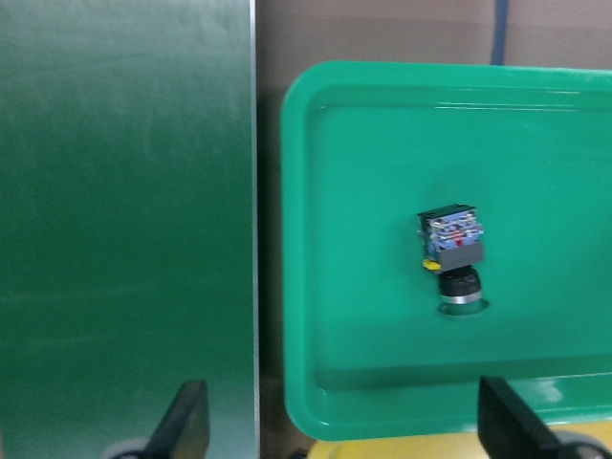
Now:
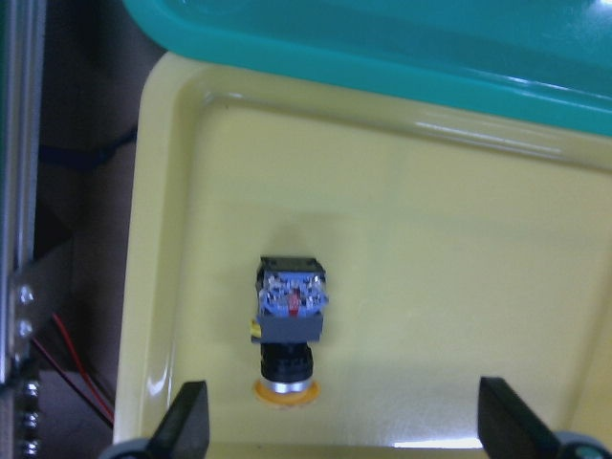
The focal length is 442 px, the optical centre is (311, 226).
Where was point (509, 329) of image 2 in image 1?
out of view
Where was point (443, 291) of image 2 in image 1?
out of view
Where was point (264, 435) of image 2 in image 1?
out of view
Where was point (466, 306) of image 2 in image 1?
out of view
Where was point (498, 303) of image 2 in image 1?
out of view
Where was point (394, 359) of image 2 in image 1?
out of view
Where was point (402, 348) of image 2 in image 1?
out of view
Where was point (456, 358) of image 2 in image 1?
out of view
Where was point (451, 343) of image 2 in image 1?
out of view
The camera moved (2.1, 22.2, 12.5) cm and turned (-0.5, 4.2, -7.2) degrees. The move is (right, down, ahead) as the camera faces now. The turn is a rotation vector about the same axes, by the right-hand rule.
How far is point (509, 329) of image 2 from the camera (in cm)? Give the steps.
In image 1: out of view, so can't triangulate
Depth by eye ≈ 29.0 cm
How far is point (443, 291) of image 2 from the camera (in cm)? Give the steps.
In image 1: out of view, so can't triangulate
Depth by eye ≈ 27.6 cm
